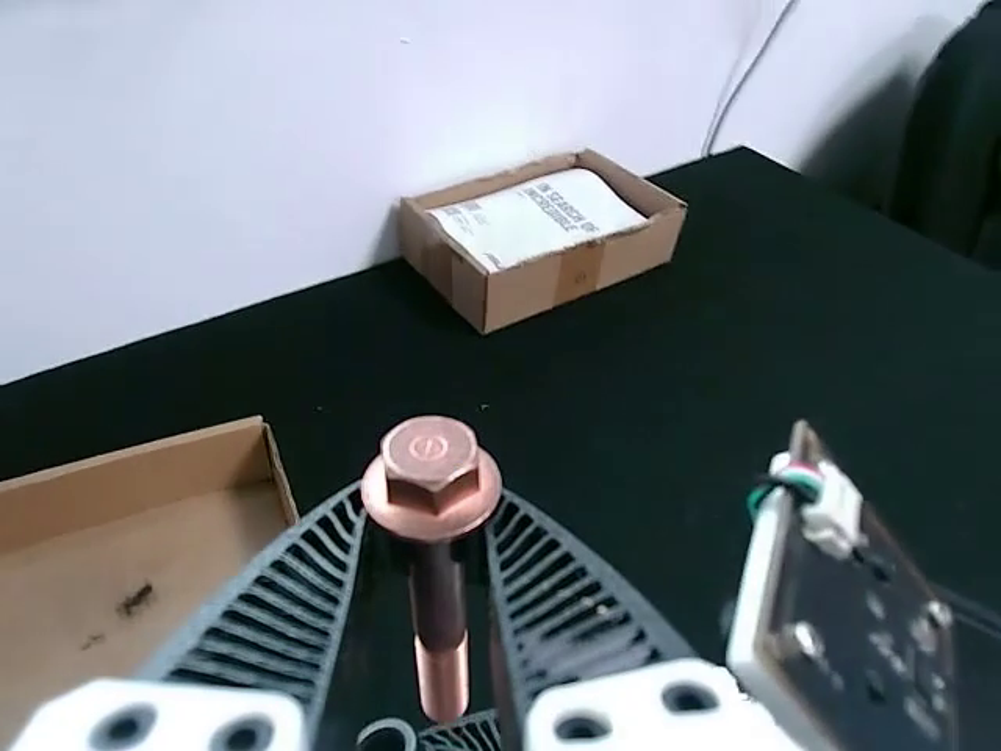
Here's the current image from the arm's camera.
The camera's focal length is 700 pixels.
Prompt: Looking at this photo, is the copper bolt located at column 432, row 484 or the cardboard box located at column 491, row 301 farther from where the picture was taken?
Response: cardboard box

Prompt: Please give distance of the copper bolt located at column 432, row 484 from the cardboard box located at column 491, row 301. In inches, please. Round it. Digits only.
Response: 15

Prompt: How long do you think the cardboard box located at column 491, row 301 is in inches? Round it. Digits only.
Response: 8

